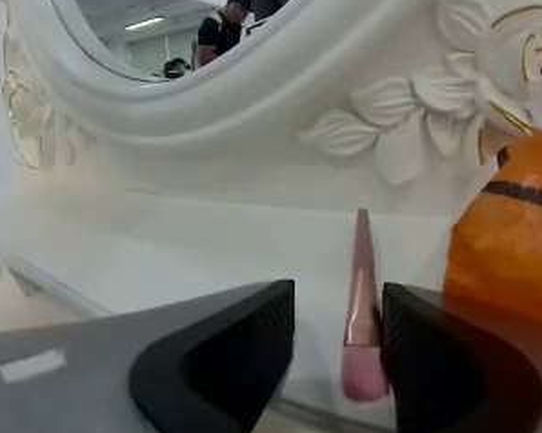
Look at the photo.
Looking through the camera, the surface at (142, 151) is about 0.220 m away.
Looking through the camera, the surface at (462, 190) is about 0.136 m away.
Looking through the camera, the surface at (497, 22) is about 0.082 m away.
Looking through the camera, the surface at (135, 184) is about 0.255 m away.
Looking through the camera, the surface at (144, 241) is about 0.200 m away.
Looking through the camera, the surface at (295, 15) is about 0.118 m away.
